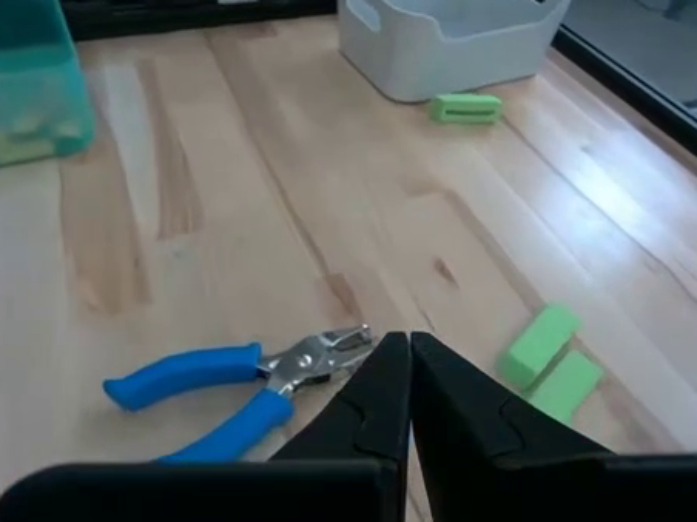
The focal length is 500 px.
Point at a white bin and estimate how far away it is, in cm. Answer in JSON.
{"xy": [429, 46], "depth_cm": 40.2}
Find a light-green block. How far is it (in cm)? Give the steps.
Position in the image: (546, 336)
Opposite edges: (523, 333), (553, 358)
Size in pixels = √((553 - 523)² + (358 - 333)²) = 39 px
Actual size ≈ 2.0 cm
Distance = focal length × actual size / size in pixels = 500 × 2.0 / 39 = 25.6 cm
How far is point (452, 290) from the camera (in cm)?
31.3
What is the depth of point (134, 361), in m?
0.262
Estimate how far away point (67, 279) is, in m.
0.291
